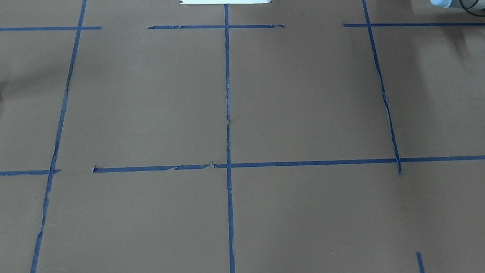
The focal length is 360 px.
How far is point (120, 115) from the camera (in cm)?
87.6
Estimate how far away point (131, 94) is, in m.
0.90
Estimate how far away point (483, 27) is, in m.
1.03
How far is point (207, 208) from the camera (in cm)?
79.2
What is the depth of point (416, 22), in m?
1.03
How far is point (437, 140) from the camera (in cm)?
88.4
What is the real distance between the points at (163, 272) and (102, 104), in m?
0.42
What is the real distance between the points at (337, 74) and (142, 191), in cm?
56.9
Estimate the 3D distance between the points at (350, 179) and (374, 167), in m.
0.07
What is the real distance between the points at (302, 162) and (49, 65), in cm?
68.4
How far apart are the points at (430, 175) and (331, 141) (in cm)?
24.2
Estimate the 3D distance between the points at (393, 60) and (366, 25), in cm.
12.9
